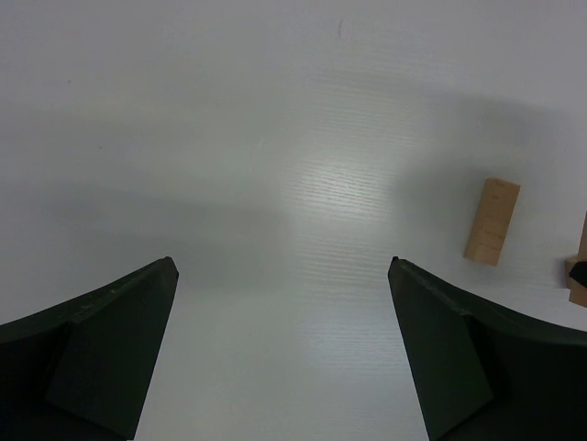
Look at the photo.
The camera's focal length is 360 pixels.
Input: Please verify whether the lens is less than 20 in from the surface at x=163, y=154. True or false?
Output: True.
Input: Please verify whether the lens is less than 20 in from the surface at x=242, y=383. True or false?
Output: True.
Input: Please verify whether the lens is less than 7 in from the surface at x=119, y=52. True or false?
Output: False.
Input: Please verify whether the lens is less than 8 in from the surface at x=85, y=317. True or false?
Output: True.
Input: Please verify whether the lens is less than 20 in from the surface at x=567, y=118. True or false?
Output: True.
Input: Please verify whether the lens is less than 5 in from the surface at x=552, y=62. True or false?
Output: False.
